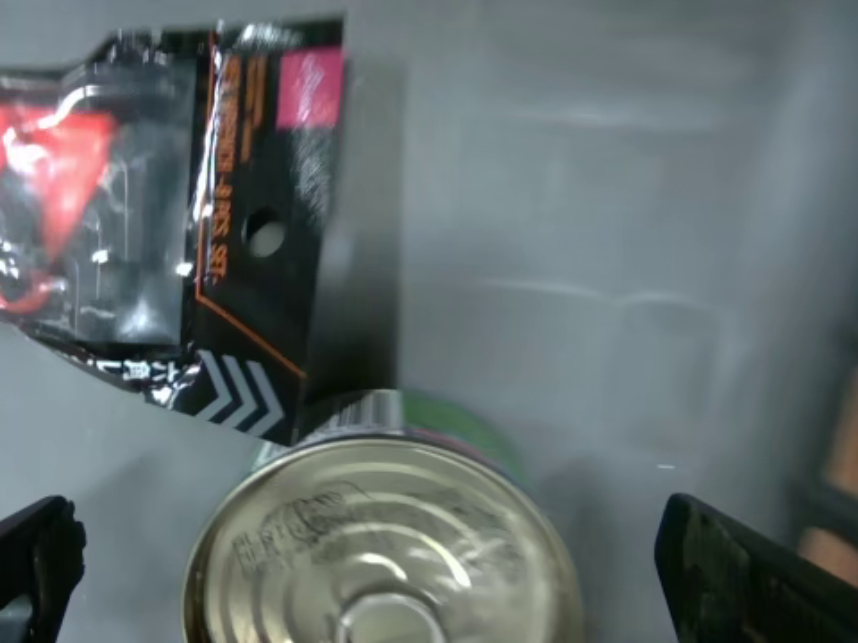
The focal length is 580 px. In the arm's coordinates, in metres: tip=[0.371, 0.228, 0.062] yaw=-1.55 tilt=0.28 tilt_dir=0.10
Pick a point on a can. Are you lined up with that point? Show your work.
Can: at (378, 542)
Going straight down, the gripper lands at: (365, 485)
Error right in the image ≈ 0.003 m
Error up in the image ≈ -0.012 m
Image right, in the arm's axes = (cos(yaw), sin(yaw)) = (cos(-1.55), sin(-1.55)) = (0.021, -1.000)
Image up, in the arm's axes = (-sin(yaw), cos(yaw)) = (1.000, 0.021)
Move = error right × image right + error up × image up = 0.003 × (0.021, -1.000) + (-0.012) × (1.000, 0.021) = (-0.012, -0.003) m
Target = tip + move = (0.371, 0.228) + (-0.012, -0.003) = (0.359, 0.225) m
Length of the move = √((-0.012)² + (-0.003)²) = 0.012 m
Lined up (within 0.02 m)? 0.012 < 0.02, so yes
